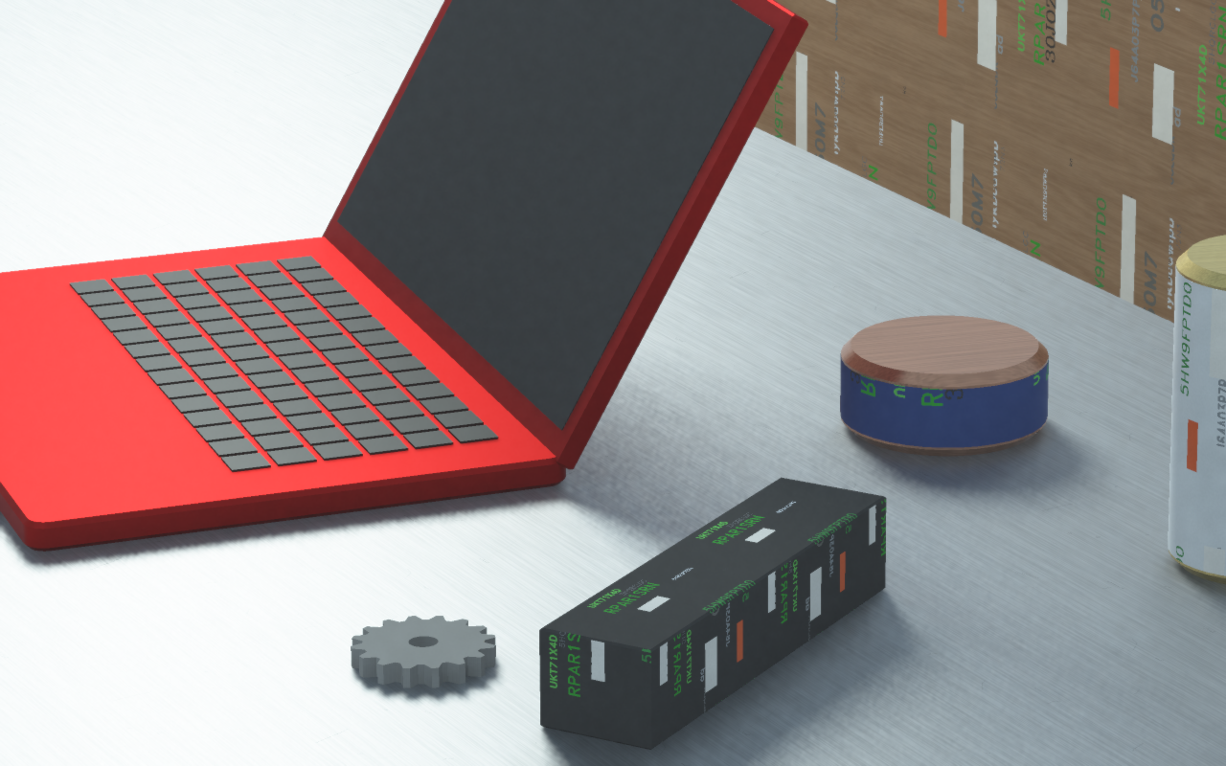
further back: the gear at pixel [423, 651] or point [143, 360]	Point [143, 360]
the box at pixel [711, 613] camera depth	1.83m
camera-to-can at pixel [943, 385] distance	2.09m
farther of point [419, 21] and point [600, 169]	Point [419, 21]
the laptop at pixel [404, 293] distance to camera	2.25m
